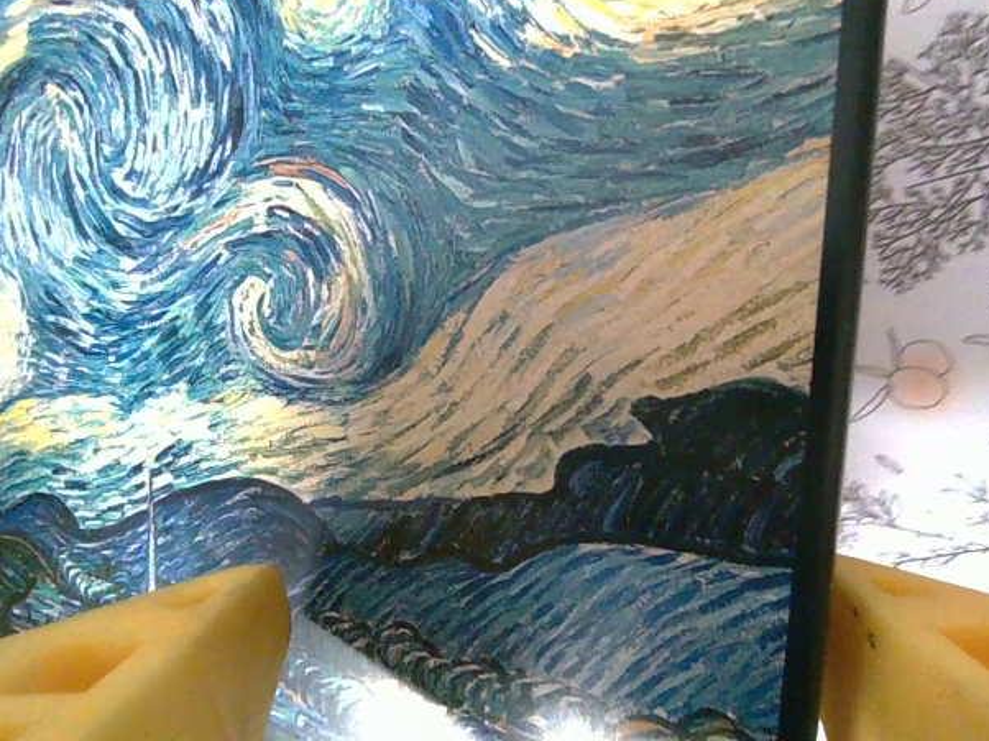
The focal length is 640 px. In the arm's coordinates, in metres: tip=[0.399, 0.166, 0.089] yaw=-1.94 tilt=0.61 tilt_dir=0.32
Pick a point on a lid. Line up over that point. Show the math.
Lid: pixel (495, 281)
Where the gripper would land: (538, 590)
Error right in the image ~ -0.001 m
Error up in the image ~ 0.044 m
Image right, in the arm's axes = (cos(yaw), sin(yaw)) = (cos(-1.94), sin(-1.94)) = (-0.361, -0.933)
Image up, in the arm's axes = (-sin(yaw), cos(yaw)) = (0.933, -0.361)
Move = error right * image right + error up * image up = -0.001 * (-0.361, -0.933) + 0.044 * (0.933, -0.361) = (0.041, -0.015) m
Goal = tip + move = (0.399, 0.166) + (0.041, -0.015) = (0.440, 0.151) m
Distance to move = sqrt(0.041**2 + (-0.015)**2) = 0.044 m
Lined up before the move (within 0.02 m)? 0.044 >= 0.02, so no
